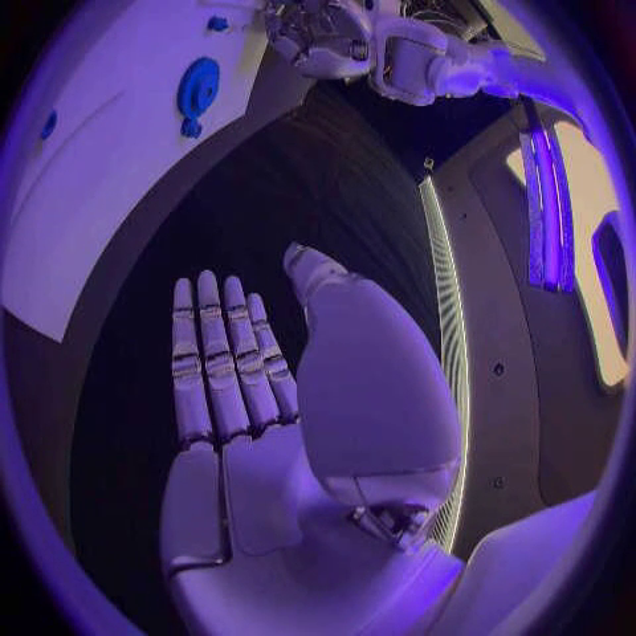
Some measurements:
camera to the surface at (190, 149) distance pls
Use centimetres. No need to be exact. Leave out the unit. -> 18
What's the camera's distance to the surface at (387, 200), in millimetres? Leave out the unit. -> 1327
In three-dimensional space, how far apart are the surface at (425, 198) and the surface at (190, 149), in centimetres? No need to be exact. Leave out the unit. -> 266
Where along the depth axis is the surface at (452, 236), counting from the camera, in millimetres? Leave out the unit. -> 1468
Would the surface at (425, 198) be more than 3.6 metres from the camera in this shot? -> No.
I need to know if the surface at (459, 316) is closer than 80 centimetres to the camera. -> No.
